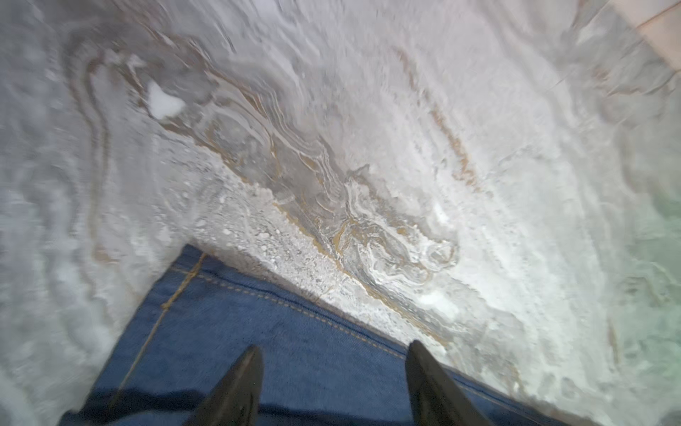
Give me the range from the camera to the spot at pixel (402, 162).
The spot at pixel (402, 162) sits about 179 millimetres away.
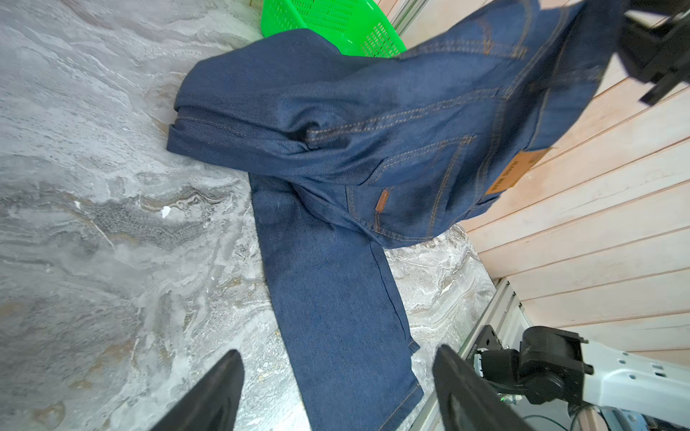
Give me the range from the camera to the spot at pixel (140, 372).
The spot at pixel (140, 372) sits about 192 millimetres away.
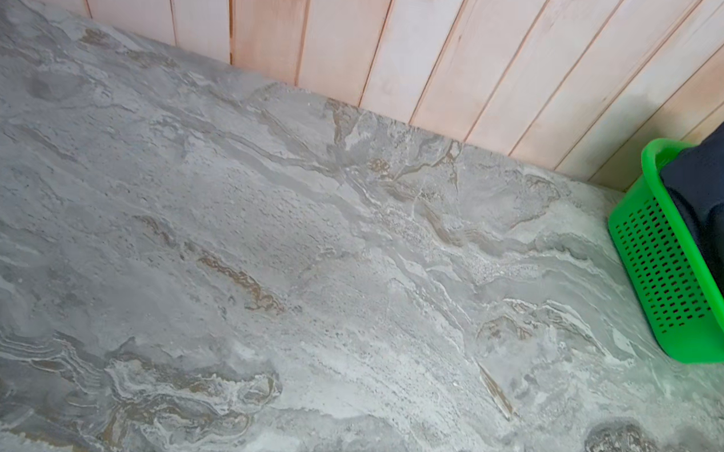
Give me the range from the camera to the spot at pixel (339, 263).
The spot at pixel (339, 263) sits about 337 millimetres away.
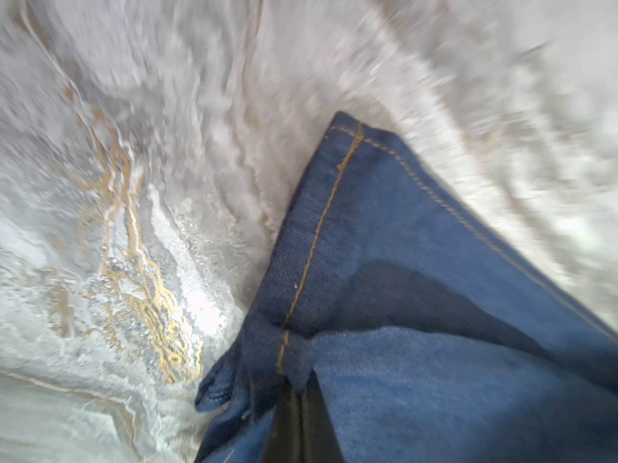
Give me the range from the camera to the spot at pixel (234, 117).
The spot at pixel (234, 117) sits about 140 millimetres away.
